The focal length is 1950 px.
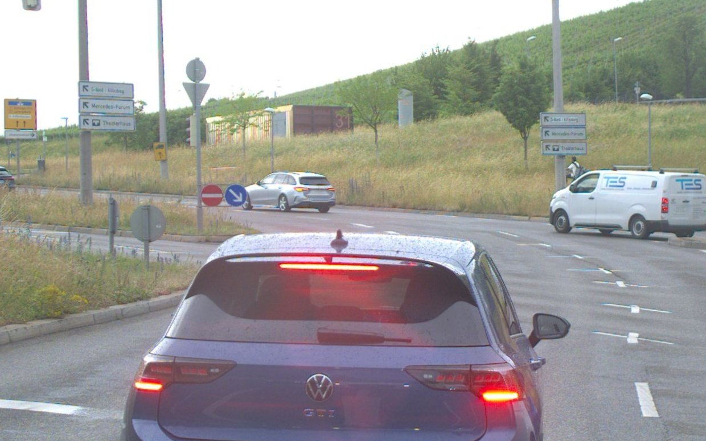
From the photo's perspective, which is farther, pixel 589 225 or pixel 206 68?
pixel 589 225

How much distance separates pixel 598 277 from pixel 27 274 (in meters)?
15.5

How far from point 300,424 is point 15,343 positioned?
1285cm

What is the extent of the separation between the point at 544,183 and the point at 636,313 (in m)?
47.3

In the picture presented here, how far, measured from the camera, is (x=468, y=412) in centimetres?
751

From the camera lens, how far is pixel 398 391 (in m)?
7.48

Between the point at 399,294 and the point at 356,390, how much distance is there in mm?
418

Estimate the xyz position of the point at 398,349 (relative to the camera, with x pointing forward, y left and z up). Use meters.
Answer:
(7.52, -0.18, -0.50)

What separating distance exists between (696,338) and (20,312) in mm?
8191

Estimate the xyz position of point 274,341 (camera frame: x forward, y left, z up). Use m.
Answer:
(7.57, 0.31, -0.47)

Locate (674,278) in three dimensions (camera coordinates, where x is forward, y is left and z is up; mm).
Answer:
(35097, -5789, -1038)

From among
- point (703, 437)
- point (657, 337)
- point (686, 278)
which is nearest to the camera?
point (703, 437)

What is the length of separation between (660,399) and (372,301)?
32.0 feet

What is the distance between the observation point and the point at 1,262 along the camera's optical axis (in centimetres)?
2234

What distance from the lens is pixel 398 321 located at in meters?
7.53

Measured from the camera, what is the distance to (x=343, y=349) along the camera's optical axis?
7544 millimetres

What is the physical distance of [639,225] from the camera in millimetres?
53718

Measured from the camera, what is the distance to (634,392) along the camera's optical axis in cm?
1743

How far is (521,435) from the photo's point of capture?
7573 mm

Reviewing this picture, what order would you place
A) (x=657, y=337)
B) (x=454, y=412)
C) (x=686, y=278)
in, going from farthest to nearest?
(x=686, y=278)
(x=657, y=337)
(x=454, y=412)

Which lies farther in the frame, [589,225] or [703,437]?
[589,225]

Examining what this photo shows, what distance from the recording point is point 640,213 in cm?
5358

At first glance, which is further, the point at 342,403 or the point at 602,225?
the point at 602,225
